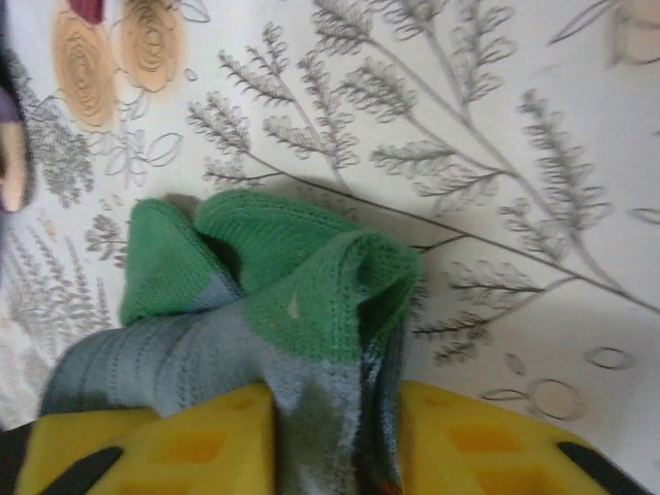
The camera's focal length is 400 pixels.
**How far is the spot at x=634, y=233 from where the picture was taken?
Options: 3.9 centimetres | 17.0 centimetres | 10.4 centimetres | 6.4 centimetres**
6.4 centimetres

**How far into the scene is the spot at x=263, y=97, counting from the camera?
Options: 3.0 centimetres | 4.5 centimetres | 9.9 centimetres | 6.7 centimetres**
9.9 centimetres

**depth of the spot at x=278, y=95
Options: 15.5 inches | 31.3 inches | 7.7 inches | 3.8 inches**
3.8 inches

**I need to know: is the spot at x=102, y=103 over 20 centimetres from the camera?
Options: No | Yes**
No

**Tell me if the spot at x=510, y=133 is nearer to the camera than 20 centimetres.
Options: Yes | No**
Yes

